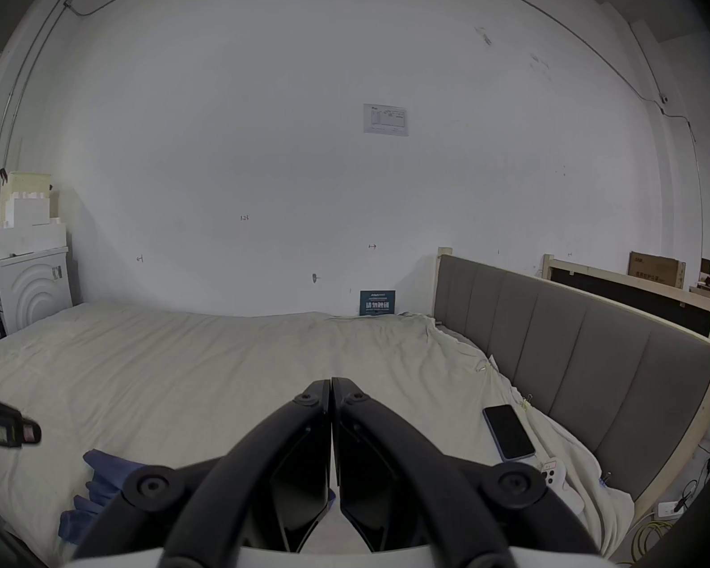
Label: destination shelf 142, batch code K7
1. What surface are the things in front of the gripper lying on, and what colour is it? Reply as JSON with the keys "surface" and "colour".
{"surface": "bed covered with a sheet", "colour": "pale cream"}
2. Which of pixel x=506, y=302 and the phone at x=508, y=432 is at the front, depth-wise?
the phone at x=508, y=432
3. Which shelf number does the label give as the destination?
142
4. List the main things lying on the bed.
blue cloth, dark-screened phone, white object with round lenses
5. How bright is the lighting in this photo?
dim and greyish
